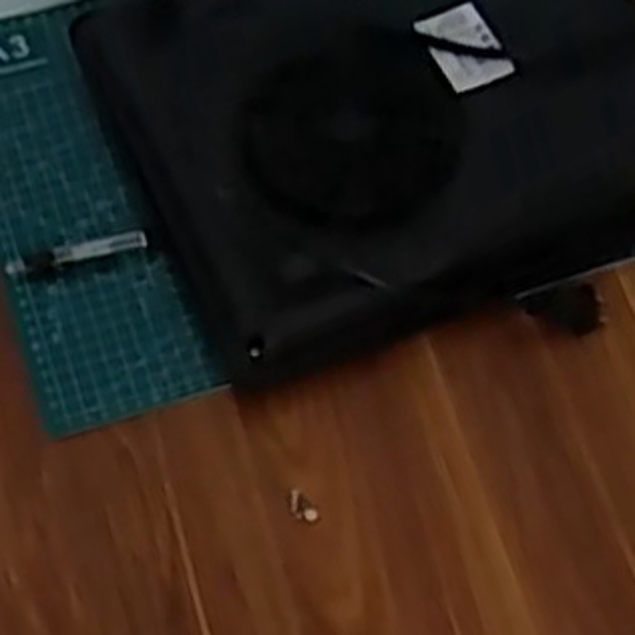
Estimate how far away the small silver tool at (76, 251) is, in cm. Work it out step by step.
Edge pixels: (5, 273), (148, 238)
Real span across the line of sight ≈ 8.8 cm
Span in pixels = √((148 - 5)² + (273 - 238)²) = 147 px
Focal length ≈ 1220 px
Distance = focal length × real span / span in pixels = 1220 × 8.8 / 147 = 73.0 cm
